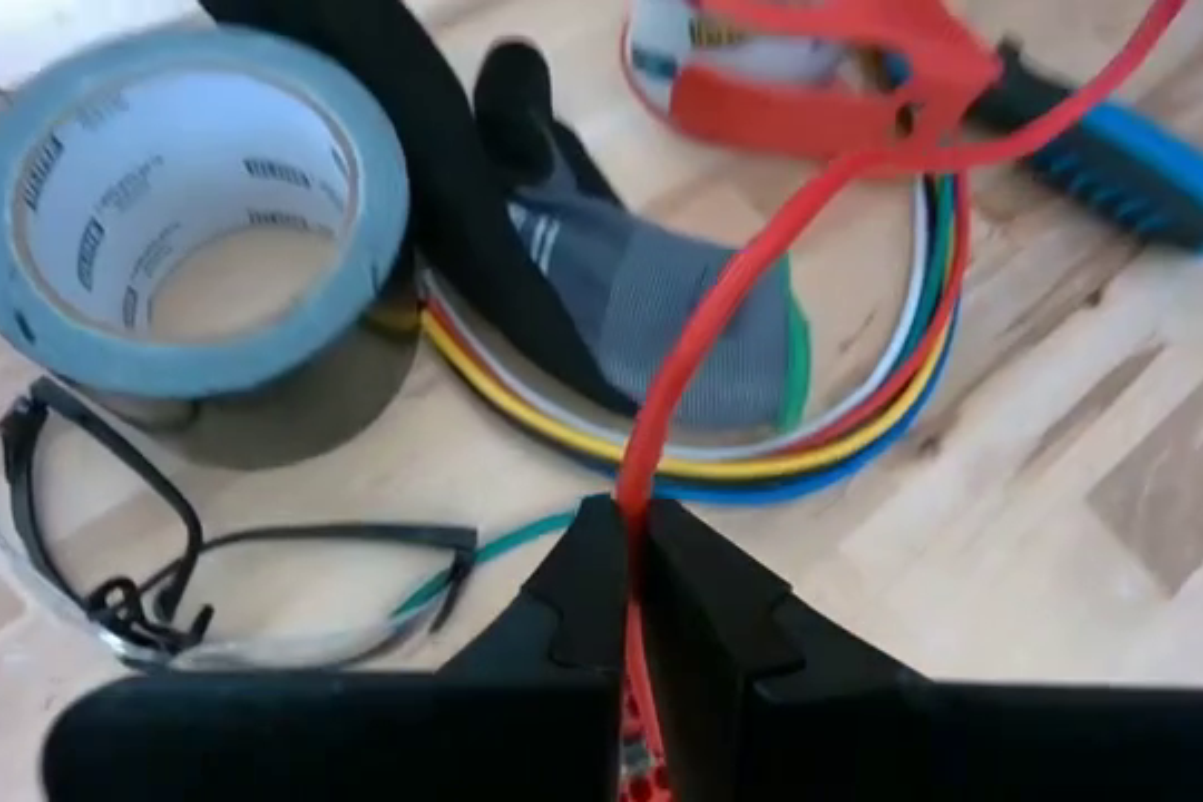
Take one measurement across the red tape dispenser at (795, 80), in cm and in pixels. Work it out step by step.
True span ≈ 12.8 cm
Edges: (631, 80), (994, 80)
Apparent span = 994 - 631 = 363 px
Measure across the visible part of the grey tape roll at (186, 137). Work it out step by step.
True span ≈ 10.5 cm
Edges: (104, 405), (315, 53)
Apparent span = sqrt((315 - 104)^2 + (405 - 53)^2) = 410 px
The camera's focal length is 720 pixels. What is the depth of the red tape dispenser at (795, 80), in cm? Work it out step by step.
Distance from the camera = focal length * true span / apparent span = 720 * 12.8 / 363 = 25.4 cm
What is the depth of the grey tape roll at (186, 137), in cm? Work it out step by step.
Distance from the camera = focal length * true span / apparent span = 720 * 10.5 / 410 = 18.4 cm
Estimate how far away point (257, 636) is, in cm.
21.2
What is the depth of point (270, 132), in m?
0.206
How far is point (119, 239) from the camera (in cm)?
21.1
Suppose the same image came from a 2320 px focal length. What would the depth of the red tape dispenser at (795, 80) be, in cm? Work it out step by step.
Distance from the camera = focal length * true span / apparent span = 2320 * 12.8 / 363 = 81.8 cm
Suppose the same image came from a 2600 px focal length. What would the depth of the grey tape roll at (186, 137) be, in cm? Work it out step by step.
Distance from the camera = focal length * true span / apparent span = 2600 * 10.5 / 410 = 66.6 cm
